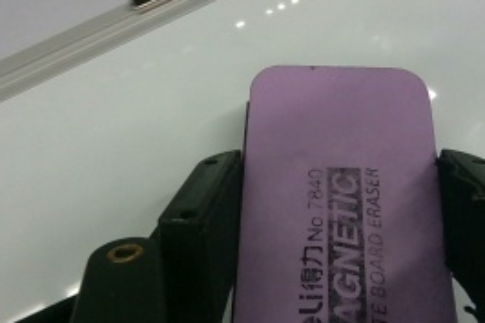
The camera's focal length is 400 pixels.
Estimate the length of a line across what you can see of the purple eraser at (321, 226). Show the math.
True span ≈ 4.3 cm
Opposite edges: (243, 226), (442, 226)
Span in the image = 442 - 243 = 199 px
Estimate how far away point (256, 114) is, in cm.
9.6
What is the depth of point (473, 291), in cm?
7.5
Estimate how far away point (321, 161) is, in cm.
9.1
